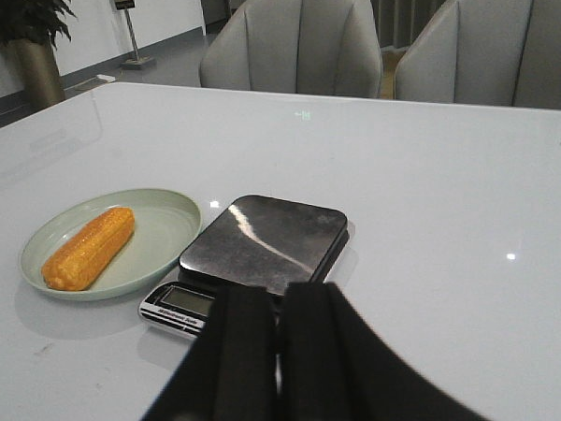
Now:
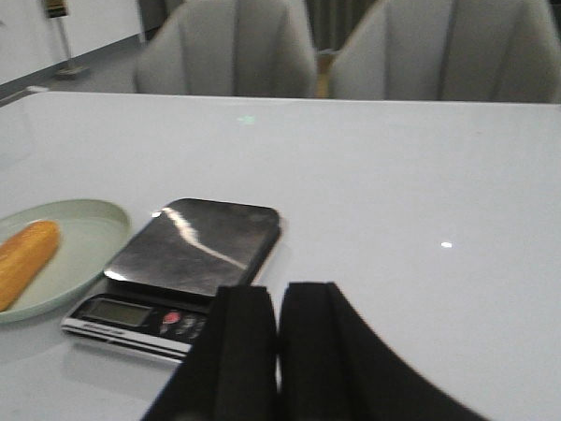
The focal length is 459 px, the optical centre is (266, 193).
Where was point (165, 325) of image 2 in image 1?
hidden
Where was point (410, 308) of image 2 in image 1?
[479, 320]
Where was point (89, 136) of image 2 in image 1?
[158, 128]
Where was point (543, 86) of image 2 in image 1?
out of view
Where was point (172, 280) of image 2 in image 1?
[242, 274]
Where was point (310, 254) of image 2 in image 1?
[375, 258]
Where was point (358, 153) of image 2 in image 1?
[425, 158]
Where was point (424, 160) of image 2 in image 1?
[496, 168]
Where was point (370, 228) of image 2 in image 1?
[437, 236]
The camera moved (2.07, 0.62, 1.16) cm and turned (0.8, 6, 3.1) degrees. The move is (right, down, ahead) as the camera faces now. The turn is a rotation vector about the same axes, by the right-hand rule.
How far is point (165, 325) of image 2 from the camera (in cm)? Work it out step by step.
In image 1: hidden, so can't triangulate
Depth by eye ≈ 38.2 cm
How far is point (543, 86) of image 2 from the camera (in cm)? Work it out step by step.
In image 1: out of view, so can't triangulate
Depth by eye ≈ 91.4 cm
